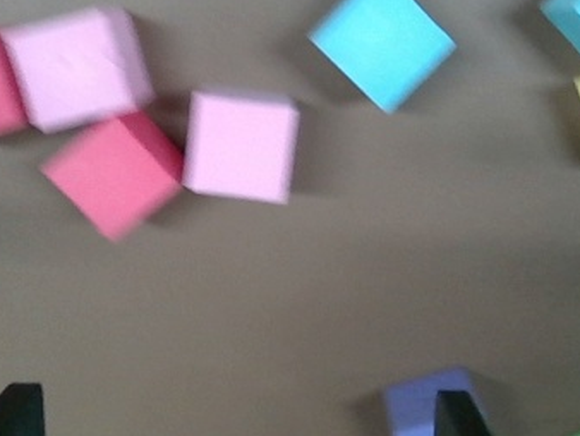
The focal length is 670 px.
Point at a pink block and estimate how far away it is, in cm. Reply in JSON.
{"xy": [79, 66], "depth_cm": 40.2}
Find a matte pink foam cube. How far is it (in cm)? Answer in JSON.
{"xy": [117, 172], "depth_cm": 41.7}
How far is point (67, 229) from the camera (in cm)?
48.8
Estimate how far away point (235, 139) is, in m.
0.41
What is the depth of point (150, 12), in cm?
45.2
